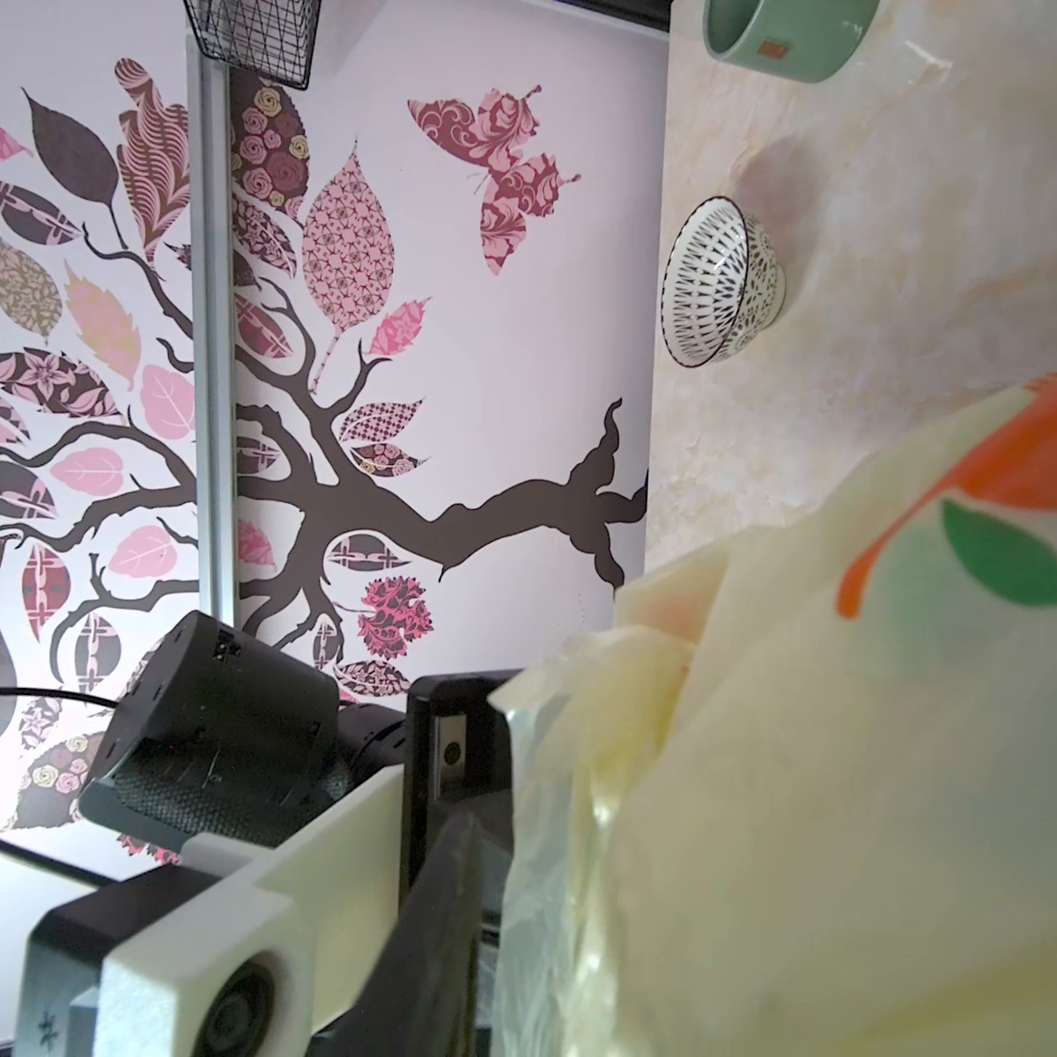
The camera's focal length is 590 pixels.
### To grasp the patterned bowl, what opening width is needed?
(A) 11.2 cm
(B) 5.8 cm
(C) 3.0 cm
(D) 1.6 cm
(A)

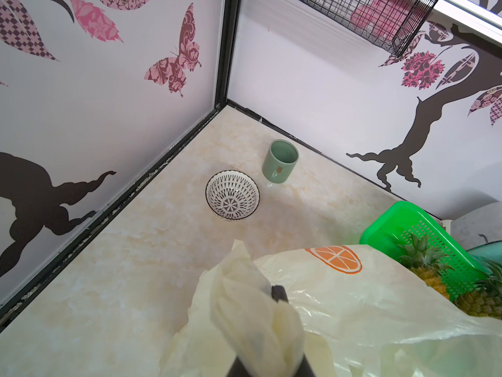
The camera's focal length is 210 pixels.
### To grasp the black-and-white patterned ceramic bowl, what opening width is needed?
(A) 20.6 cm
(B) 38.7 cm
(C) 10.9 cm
(C)

